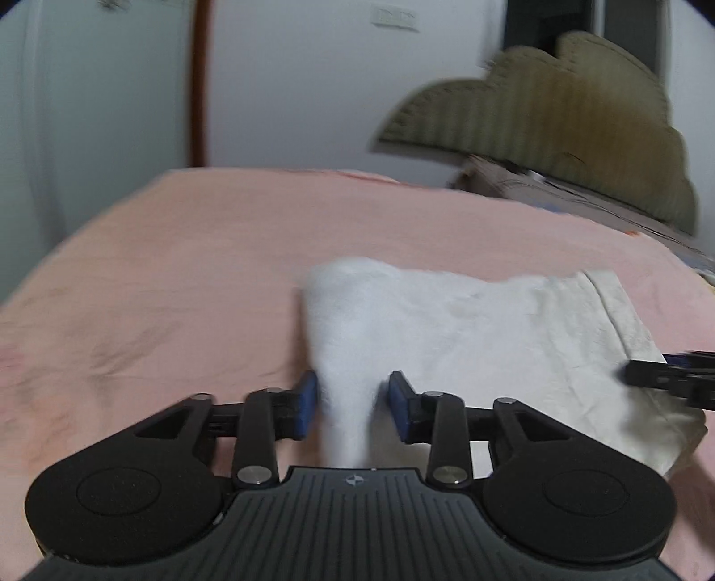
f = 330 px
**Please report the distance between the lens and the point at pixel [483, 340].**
Approximately 0.198 metres

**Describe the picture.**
A white piece of fabric lies on a pink-covered bed with a scalloped headboard, with black gripper fingers with blue tips in the foreground and another black gripper at the right edge.

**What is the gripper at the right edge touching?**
It is touching the white fabric.

